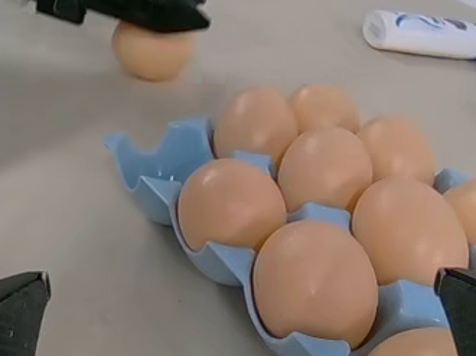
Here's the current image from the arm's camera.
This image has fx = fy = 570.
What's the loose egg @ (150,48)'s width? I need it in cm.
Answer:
Close to 3.0 cm.
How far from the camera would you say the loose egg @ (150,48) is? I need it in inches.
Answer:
Estimated at 14.0 in.
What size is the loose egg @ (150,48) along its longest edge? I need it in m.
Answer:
0.049 m, roughly.
